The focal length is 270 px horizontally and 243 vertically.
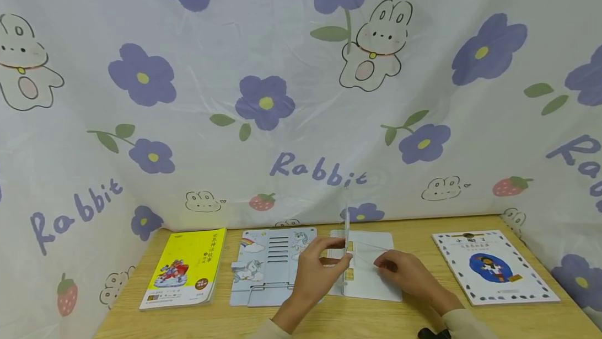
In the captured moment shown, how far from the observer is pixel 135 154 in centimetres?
61.5

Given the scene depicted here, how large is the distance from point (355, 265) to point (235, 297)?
29.3 centimetres

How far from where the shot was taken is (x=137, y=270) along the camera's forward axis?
0.680 meters

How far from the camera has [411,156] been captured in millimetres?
622

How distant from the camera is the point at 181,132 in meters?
0.571

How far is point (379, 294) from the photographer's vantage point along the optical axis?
1.921ft

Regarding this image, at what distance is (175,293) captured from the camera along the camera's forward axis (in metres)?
0.604

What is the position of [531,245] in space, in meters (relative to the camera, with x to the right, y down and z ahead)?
(0.557, 0.203, 0.663)

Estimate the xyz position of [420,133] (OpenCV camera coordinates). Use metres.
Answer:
(0.253, -0.084, 0.586)

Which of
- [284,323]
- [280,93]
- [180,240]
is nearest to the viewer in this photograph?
[284,323]

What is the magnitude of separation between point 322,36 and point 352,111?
0.545 feet

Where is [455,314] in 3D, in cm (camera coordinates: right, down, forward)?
(26.6, 27.7, 46.2)

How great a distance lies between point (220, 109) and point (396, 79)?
34.0cm

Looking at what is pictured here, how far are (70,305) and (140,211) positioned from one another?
0.894 ft

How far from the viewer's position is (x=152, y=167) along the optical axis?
2.088 feet

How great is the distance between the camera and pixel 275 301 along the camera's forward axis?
57.9 centimetres

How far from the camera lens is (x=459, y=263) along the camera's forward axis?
63.0 cm

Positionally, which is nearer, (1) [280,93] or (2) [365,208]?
(1) [280,93]

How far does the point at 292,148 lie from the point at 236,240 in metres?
0.338

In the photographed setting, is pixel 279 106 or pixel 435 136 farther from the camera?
pixel 435 136

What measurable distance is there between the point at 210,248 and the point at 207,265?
0.187ft

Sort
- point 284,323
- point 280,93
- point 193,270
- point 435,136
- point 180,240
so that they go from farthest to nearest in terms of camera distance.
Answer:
point 180,240 → point 193,270 → point 435,136 → point 280,93 → point 284,323

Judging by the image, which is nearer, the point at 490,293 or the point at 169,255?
the point at 490,293
